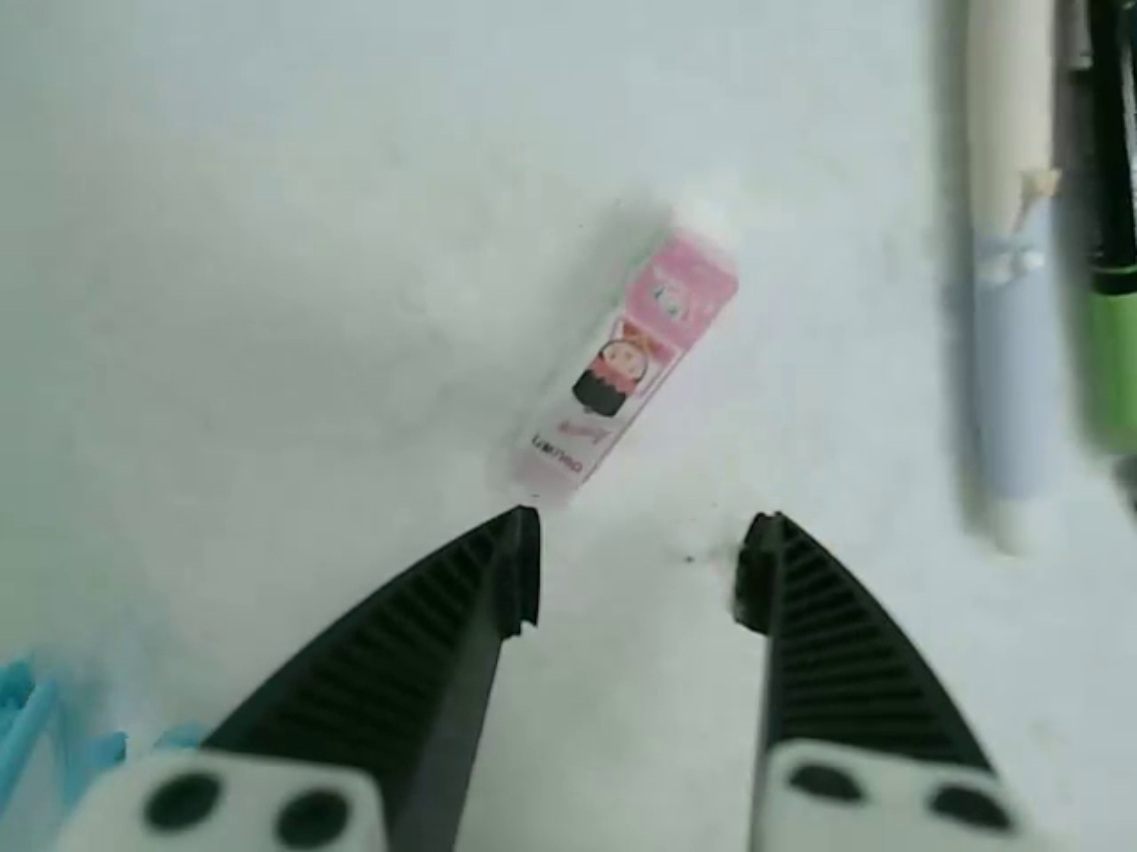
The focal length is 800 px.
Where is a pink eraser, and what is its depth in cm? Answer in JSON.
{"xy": [681, 288], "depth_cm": 16.5}
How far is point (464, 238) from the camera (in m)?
0.170
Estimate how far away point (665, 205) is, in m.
0.165
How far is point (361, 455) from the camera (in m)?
0.192
